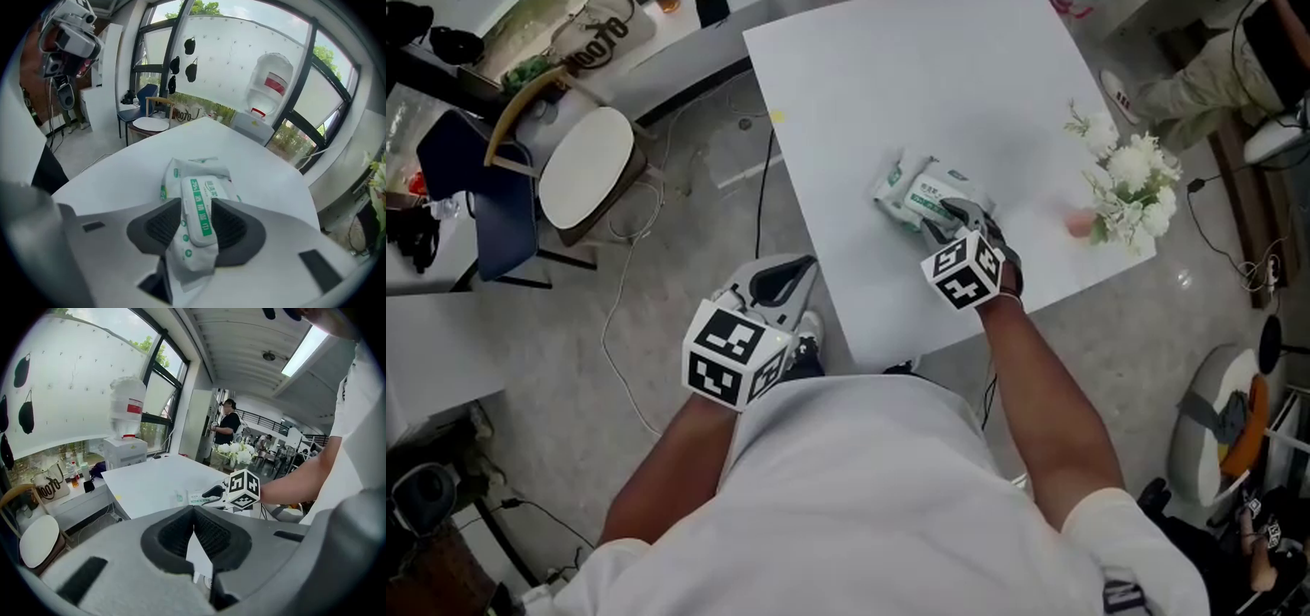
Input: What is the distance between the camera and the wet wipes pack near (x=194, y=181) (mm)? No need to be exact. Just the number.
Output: 146
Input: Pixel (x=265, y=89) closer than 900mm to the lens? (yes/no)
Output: yes
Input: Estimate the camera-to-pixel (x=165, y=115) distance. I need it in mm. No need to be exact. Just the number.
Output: 1230
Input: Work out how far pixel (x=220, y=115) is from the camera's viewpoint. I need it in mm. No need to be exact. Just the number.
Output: 1263
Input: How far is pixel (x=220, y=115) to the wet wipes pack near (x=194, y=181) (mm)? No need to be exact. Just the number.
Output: 1340
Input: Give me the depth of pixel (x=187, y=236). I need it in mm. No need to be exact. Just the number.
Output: 84
